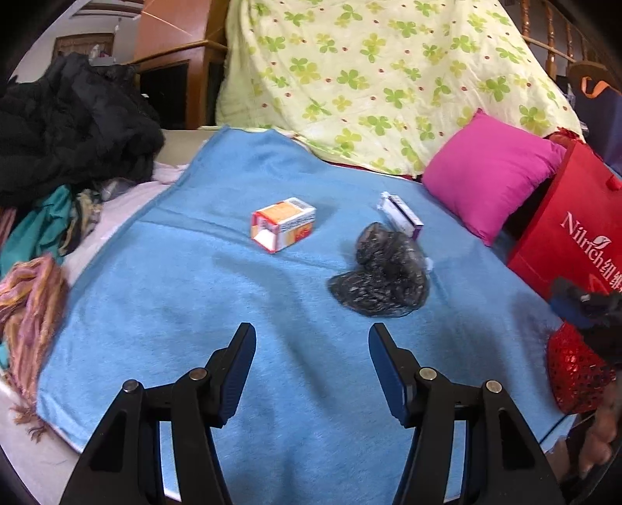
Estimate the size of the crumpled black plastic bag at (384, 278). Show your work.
Actual size ≈ 10.6 cm
Edge pixels: (360, 314), (413, 238)
Size in pixels = √((413 - 360)² + (314 - 238)²) = 93 px
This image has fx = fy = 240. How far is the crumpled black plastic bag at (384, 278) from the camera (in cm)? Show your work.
Depth = focal length · actual size / size in pixels = 240 · 10.6 / 93 = 27.4 cm
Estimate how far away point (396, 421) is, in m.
0.17
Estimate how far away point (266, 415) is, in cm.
16.4
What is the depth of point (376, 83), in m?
0.76
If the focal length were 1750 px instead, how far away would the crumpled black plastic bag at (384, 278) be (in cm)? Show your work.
Depth = focal length · actual size / size in pixels = 1750 · 10.6 / 93 = 199.5 cm
